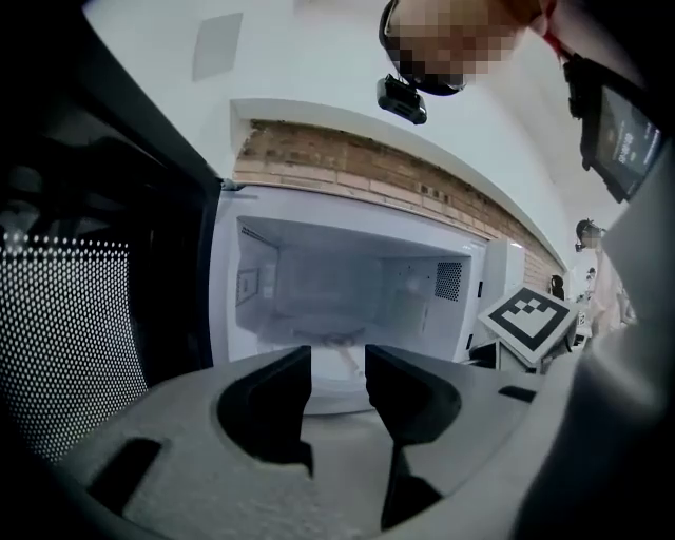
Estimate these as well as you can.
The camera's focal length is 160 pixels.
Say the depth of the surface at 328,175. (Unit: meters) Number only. 0.490
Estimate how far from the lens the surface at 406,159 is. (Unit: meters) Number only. 0.549
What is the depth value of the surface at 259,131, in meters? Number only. 0.426
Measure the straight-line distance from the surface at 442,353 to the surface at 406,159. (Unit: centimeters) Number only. 69.4
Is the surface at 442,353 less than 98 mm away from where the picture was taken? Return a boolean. False
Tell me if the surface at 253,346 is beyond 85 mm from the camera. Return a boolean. True
